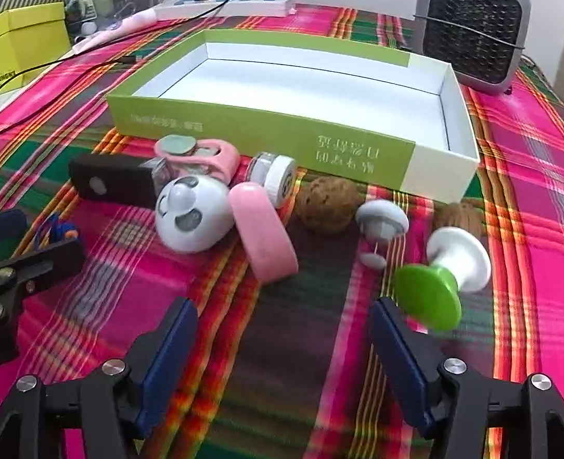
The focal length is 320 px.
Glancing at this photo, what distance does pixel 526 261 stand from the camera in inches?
5.59

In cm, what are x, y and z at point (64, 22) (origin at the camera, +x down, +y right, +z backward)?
(-35.4, -37.6, -37.0)

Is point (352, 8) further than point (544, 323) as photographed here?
Yes

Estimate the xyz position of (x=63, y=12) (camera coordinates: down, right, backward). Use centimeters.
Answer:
(-36.6, -37.3, -35.4)

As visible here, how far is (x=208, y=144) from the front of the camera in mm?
172

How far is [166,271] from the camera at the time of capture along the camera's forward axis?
14.3cm

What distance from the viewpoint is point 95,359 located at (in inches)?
4.51

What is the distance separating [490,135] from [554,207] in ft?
0.269

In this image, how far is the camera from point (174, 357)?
8.9cm

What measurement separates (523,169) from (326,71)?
0.190 meters

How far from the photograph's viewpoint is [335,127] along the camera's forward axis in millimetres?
155

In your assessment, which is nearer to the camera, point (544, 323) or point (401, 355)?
point (401, 355)

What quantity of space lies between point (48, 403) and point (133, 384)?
26 millimetres

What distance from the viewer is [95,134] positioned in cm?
21.8

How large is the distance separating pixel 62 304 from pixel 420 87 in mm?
309

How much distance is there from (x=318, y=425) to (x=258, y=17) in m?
0.497

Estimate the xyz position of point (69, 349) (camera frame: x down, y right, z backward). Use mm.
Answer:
(55, -96, -116)

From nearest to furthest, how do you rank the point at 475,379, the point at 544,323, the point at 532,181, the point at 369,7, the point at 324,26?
the point at 475,379 → the point at 544,323 → the point at 532,181 → the point at 324,26 → the point at 369,7

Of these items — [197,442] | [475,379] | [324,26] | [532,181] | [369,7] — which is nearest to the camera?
[475,379]

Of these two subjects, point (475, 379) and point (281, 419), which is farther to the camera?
point (281, 419)

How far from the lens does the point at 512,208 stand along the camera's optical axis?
16.6 cm

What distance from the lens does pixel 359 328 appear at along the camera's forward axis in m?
0.126

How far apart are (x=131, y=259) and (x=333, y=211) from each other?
0.328 feet
